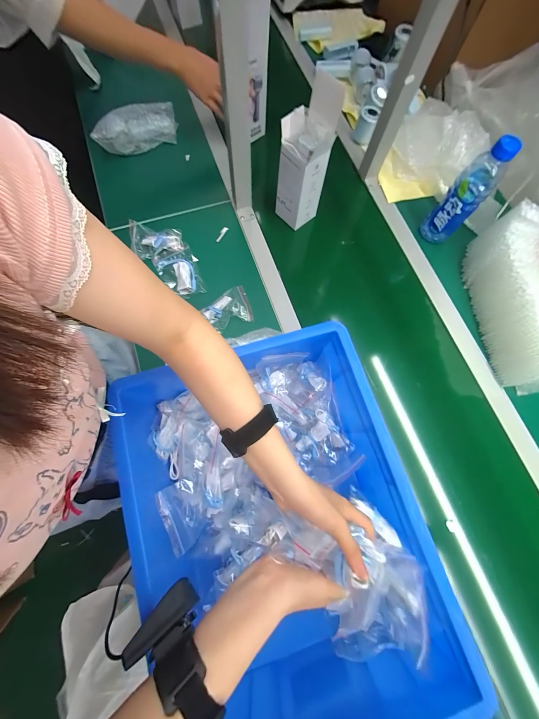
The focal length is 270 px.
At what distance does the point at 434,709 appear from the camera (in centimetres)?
28.6

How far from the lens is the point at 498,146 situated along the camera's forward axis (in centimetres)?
46.5

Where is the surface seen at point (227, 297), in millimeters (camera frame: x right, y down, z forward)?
(-87, -129, 553)

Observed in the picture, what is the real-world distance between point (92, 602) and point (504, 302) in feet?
4.037

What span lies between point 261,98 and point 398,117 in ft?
1.044

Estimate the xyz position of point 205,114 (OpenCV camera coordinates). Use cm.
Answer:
(-16.4, -63.0, 68.4)

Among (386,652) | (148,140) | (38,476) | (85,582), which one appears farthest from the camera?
(85,582)

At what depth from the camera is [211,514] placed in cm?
42.5

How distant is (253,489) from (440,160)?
0.877 m

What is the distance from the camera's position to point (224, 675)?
0.219m

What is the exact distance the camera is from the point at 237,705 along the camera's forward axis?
0.361 meters

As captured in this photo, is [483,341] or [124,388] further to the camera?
[483,341]

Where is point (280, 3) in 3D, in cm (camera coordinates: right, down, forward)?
(3.5, -113.5, 84.7)

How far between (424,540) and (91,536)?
1.329 meters

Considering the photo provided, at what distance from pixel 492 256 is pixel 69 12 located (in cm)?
91.2

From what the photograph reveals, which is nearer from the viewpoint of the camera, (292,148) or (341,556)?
(341,556)

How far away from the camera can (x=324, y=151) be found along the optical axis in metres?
0.488

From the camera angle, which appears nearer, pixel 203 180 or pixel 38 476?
pixel 38 476

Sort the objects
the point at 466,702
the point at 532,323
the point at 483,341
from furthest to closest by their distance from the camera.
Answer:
the point at 483,341 > the point at 532,323 > the point at 466,702

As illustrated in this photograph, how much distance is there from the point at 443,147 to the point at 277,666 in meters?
1.101

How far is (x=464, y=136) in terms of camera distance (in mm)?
637

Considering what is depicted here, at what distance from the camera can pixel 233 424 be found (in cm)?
28.3

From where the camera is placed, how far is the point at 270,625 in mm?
246
